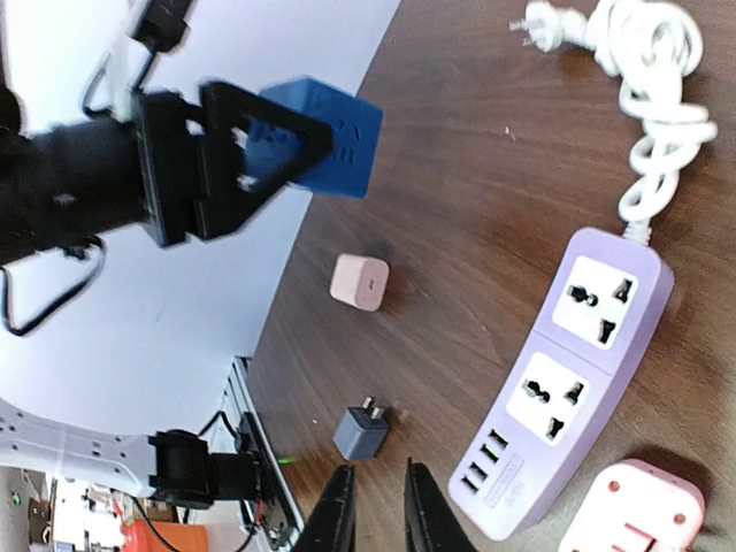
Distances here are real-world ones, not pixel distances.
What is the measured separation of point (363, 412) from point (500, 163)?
0.688ft

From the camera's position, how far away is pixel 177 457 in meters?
0.358

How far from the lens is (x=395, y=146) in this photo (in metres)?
0.368

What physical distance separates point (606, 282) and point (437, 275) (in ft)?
0.473

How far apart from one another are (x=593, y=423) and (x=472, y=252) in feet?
0.474

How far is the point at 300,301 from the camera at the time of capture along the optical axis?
1.495 ft

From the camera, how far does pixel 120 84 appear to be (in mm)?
129

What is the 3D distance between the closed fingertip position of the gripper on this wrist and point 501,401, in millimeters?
109

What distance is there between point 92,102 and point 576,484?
0.585 meters

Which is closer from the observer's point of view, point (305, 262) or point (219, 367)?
point (305, 262)

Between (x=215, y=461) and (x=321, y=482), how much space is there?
14.9cm

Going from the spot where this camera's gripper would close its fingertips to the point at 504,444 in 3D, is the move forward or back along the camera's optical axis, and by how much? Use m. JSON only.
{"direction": "forward", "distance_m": 0.084}

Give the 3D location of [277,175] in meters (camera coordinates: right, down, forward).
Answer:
(-0.045, -0.046, 0.175)

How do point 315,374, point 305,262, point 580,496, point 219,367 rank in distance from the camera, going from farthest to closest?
point 219,367
point 305,262
point 315,374
point 580,496

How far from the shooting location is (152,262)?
1.592 feet

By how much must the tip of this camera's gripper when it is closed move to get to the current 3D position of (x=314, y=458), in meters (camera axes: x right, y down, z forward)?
(-0.061, 0.131, 0.267)

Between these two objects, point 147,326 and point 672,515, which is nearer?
point 672,515

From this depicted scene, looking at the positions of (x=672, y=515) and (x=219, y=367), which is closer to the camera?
(x=672, y=515)

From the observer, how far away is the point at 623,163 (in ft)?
0.591

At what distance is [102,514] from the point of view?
249.8 centimetres

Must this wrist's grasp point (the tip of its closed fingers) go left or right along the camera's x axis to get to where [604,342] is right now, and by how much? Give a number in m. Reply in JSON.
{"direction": "right", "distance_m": 0.097}

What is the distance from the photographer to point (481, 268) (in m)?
0.252

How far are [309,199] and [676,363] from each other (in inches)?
18.81

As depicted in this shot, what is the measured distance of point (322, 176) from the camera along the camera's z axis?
210mm

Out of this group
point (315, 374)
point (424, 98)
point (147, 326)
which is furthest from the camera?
point (147, 326)

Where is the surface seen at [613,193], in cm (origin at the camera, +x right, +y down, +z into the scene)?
(13.2, -4.4, 18.4)

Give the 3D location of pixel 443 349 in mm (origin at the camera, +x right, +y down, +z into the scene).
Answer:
(48, 52, 263)
